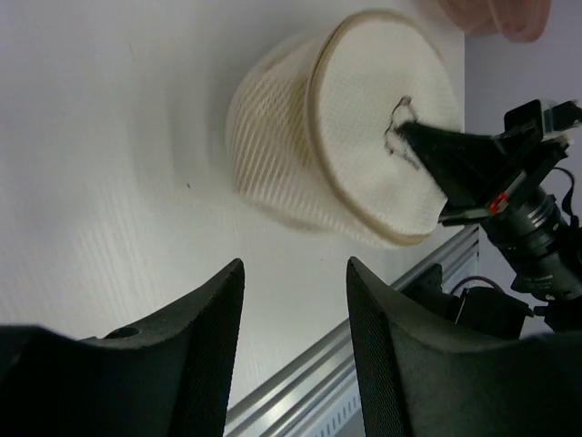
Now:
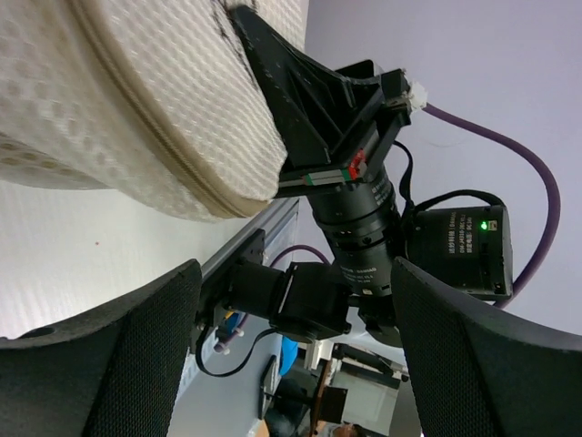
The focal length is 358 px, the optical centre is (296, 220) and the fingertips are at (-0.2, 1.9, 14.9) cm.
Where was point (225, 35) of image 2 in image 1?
[393, 151]
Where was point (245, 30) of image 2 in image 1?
[409, 135]
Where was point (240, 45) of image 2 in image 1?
[406, 147]
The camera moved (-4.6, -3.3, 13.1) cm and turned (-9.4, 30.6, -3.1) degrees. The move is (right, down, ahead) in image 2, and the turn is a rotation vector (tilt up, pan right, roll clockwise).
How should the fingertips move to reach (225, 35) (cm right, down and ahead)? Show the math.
Match in image 1: (393, 151)
Lens distortion: too large to triangulate
Depth ≈ 13.8 cm
Right of the camera = (x - centre x) * depth / focal length = (225 - 296) * 13.8 / 358 = -2.7 cm
Down from the camera = (y - centre y) * depth / focal length = (35 - 220) * 13.8 / 358 = -7.1 cm
From the fingertips = (right, down, depth) - fingertips = (-2.7, -7.1, 13.8) - (-0.2, 1.9, 14.9) = (-2.5, -9.0, -1.1) cm
If I closed now, would that point be between the fingertips? no
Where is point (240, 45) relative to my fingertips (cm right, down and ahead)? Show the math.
Match in image 1: (406, 147)
Lens distortion: small
With the camera's turn undone = (406, 147) rotated by (9.4, -30.6, 3.1) degrees = (216, 85)
Shift in y = 85 - 45 = 40 px
Pixels from centre = 85 - 220 = -135 px
Depth = (focal length * move down - pixels from centre * move ahead) / shift = (358 * (-3.3) - (-135) * 13.1) / 40 = (-1181.4 - (-1768.5)) / 40 = 587.1 / 40 = 14.7 cm
Right of the camera = (x - centre x) * depth / focal length = (240 - 296) * 14.7 / 358 = -2.3 cm
Down from the camera = (y - centre y) * depth / focal length = (45 - 220) * 14.7 / 358 = -7.2 cm
From the fingertips = (right, down, depth) - fingertips = (-2.3, -7.2, 14.7) - (-0.2, 1.9, 14.9) = (-2.1, -9.1, -0.2) cm
If I closed now, would that point be between the fingertips? no
